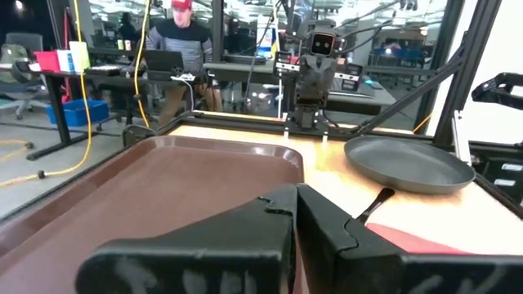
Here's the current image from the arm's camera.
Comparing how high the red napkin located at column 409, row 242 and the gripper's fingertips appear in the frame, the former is lower.
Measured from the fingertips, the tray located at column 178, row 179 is 16.2 inches away.
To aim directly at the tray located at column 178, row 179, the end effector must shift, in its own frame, down.
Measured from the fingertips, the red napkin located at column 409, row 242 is 12.3 inches away.
